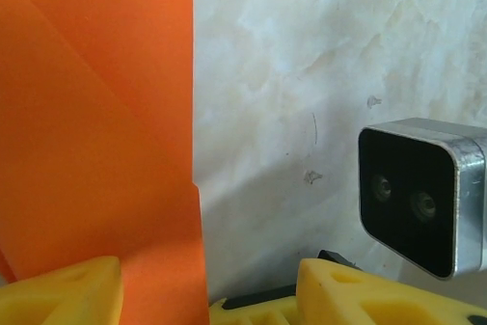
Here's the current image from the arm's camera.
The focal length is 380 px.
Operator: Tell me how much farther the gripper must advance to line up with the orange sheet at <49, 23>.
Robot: 0.009 meters more.
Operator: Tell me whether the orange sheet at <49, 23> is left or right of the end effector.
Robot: From what I can see, left.
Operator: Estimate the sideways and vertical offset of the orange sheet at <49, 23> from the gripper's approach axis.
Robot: It's 0.033 meters left and 0.059 meters up.
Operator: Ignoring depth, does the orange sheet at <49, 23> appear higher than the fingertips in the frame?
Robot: Yes.
